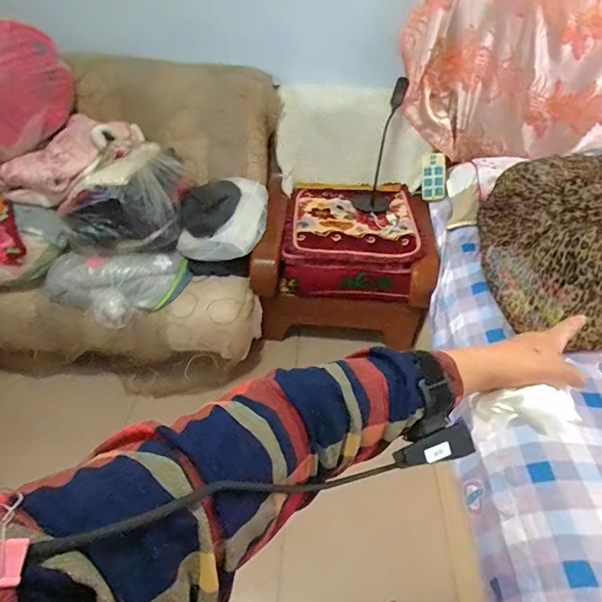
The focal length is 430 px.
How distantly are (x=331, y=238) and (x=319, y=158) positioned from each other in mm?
510

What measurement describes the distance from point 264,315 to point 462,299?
0.695m

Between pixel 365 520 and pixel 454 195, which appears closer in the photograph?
pixel 365 520

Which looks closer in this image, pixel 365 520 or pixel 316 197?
pixel 365 520

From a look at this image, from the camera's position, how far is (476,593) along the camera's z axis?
115.7 centimetres

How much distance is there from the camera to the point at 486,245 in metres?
1.376

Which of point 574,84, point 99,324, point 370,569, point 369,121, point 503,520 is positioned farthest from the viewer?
point 369,121

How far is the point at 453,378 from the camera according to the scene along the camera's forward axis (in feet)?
1.271

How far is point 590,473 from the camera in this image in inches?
37.25

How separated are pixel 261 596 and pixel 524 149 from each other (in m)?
1.801

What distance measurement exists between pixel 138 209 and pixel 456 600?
1467 millimetres

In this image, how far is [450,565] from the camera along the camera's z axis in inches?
47.56

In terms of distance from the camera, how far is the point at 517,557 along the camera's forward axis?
2.943 feet

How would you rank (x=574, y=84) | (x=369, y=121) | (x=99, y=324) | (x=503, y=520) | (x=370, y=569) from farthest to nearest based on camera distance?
1. (x=369, y=121)
2. (x=574, y=84)
3. (x=99, y=324)
4. (x=370, y=569)
5. (x=503, y=520)

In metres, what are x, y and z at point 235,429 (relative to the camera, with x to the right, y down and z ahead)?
(-0.044, 0.086, 0.287)

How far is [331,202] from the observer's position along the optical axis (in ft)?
5.737

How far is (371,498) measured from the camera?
1.294 meters

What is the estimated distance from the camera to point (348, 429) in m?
0.332

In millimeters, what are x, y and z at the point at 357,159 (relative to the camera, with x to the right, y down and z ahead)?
(255, -636, 1922)

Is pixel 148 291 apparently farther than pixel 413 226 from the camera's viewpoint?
No

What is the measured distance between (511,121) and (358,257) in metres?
0.816

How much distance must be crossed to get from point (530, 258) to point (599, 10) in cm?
93.2

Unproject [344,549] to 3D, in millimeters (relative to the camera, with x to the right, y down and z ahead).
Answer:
(128, 727, 1250)
